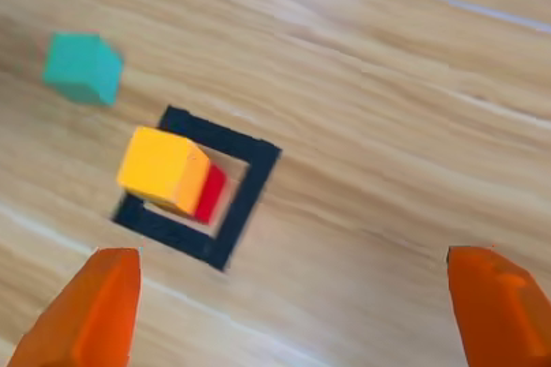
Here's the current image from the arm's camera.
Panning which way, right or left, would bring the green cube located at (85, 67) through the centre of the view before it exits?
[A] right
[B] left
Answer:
[B] left
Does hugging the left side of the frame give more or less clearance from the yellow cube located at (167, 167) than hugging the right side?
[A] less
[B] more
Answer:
[A] less
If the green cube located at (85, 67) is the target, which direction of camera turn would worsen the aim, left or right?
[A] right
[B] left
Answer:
[A] right
